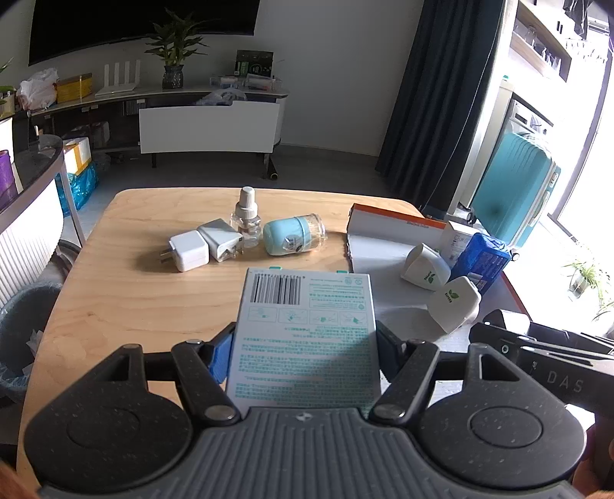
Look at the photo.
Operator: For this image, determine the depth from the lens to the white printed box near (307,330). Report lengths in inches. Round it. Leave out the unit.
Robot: 5
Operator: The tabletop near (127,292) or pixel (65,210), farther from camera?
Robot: pixel (65,210)
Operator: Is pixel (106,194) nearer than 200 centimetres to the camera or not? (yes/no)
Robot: Yes
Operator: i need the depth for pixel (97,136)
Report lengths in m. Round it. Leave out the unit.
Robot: 1.07
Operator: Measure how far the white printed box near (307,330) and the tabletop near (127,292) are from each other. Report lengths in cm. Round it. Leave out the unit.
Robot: 24
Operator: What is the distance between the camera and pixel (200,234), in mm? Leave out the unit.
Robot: 330
